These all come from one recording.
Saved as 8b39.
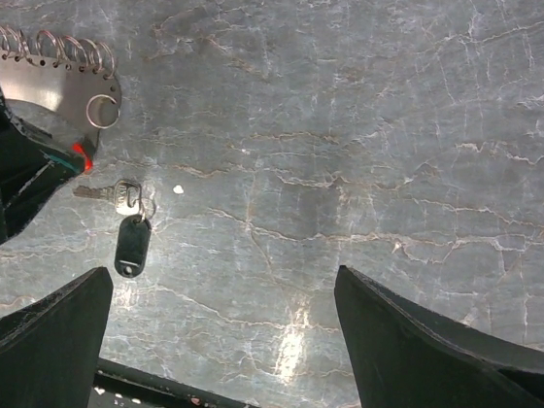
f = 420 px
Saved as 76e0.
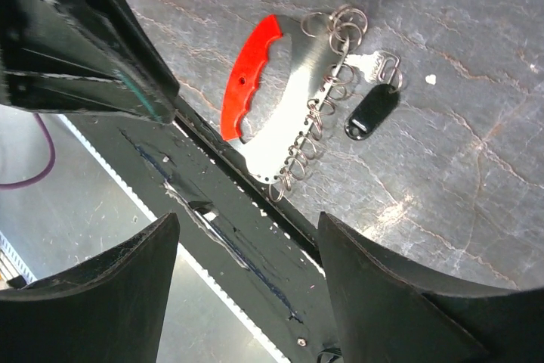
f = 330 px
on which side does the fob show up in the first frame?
left
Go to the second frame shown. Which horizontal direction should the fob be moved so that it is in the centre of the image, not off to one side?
left
